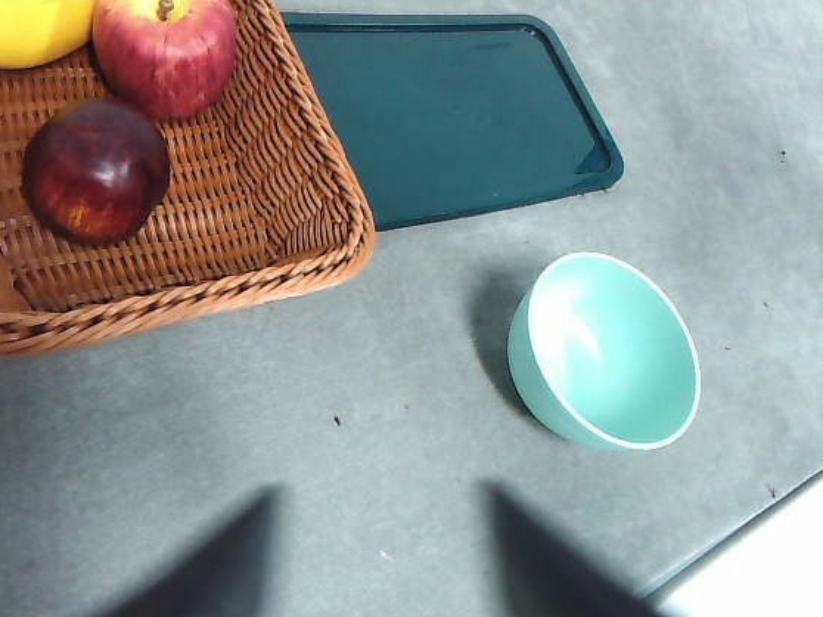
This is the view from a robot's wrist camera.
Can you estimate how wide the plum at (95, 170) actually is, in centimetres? around 6.7 centimetres
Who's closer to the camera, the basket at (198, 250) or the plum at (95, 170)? the plum
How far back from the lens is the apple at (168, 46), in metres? around 0.322 metres
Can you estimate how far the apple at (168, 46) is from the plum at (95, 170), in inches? around 3.0 inches
